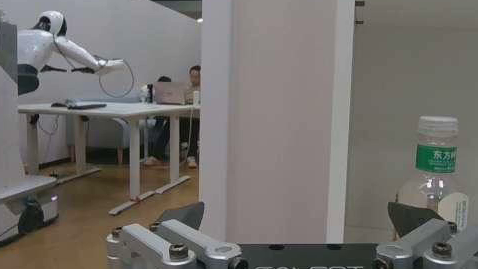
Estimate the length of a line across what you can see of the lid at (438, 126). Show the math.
True span: about 3.9 cm
Edges: (418, 126), (457, 126)
Span in the image = 457 - 418 = 39 px
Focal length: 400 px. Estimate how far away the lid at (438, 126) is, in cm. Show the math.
Depth = focal length * true span / span in the image = 400 * 3.9 / 39 = 40.0 cm
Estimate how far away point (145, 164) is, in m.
4.283
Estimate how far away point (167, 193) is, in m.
3.344
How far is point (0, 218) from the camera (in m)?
2.166
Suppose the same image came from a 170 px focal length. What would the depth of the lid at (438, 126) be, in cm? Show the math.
Depth = focal length * true span / span in the image = 170 * 3.9 / 39 = 17.0 cm
